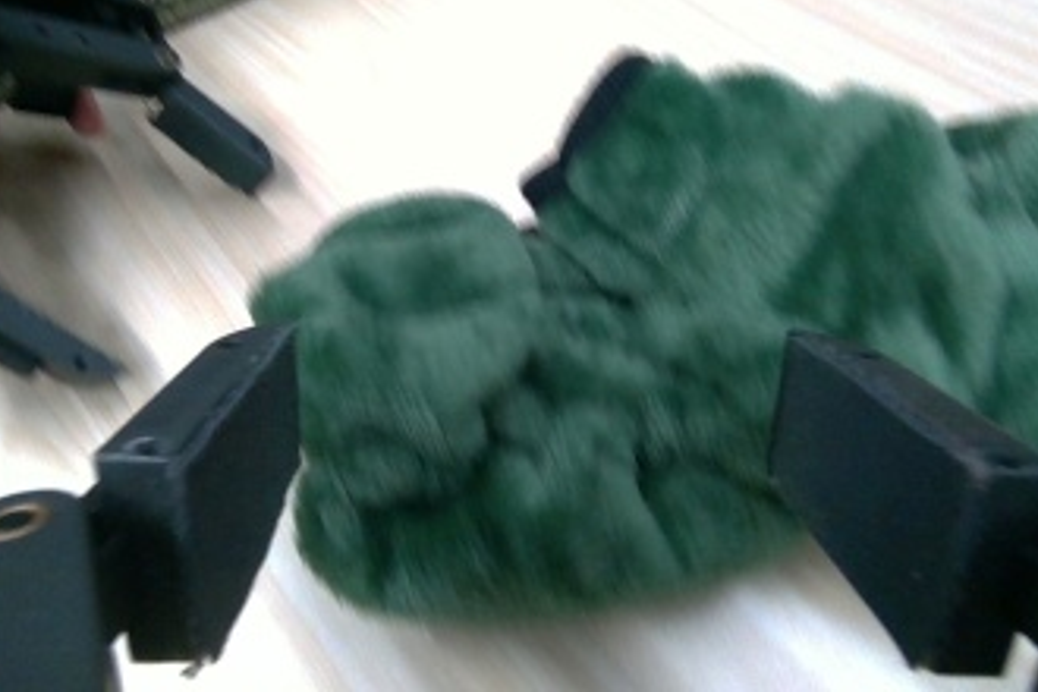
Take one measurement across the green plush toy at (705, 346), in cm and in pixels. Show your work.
Real size ≈ 12.6 cm
Opposite edges: (651, 60), (746, 563)
Size in the image = √((746 − 651)² + (563 − 60)²) = 512 px
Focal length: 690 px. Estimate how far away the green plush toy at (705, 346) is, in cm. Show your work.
Distance = focal length × real size / size in the image = 690 × 12.6 / 512 = 17.0 cm
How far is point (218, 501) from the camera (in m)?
0.070
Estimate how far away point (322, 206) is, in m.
0.239
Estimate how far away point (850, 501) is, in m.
0.081
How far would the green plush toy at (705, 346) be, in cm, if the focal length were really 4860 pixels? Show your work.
Distance = focal length × real size / size in the image = 4860 × 12.6 / 512 = 119.6 cm
